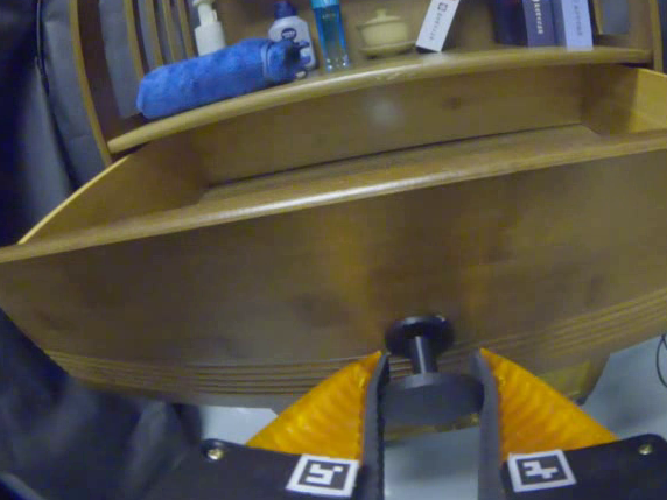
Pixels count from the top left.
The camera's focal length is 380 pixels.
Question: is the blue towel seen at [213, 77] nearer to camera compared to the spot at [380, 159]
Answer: yes

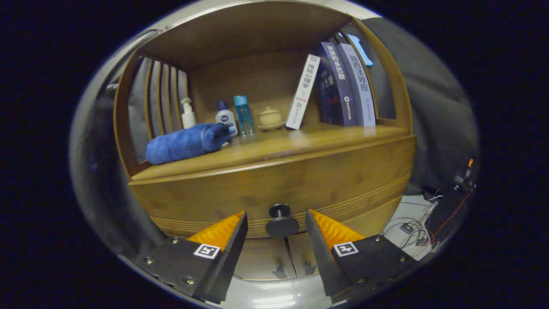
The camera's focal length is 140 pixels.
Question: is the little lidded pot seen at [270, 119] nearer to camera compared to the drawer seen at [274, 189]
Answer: no

